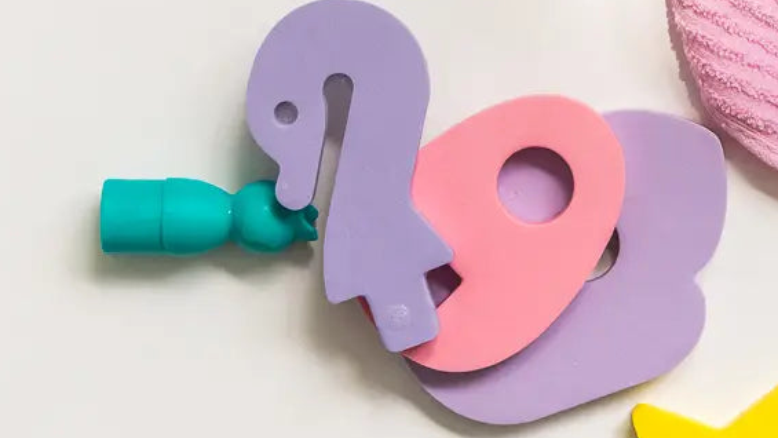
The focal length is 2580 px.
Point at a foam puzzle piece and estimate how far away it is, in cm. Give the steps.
Pixel: (366, 153)
Edge pixels: (314, 3), (406, 347)
Size in the image = sqrt((406 - 314)**2 + (347 - 3)**2) = 356 px
Actual size ~ 13.9 cm
Distance = focal length * actual size / size in the image = 2580 * 13.9 / 356 = 100.7 cm
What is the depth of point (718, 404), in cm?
103.6
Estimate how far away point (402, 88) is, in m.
1.015
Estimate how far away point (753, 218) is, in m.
1.046
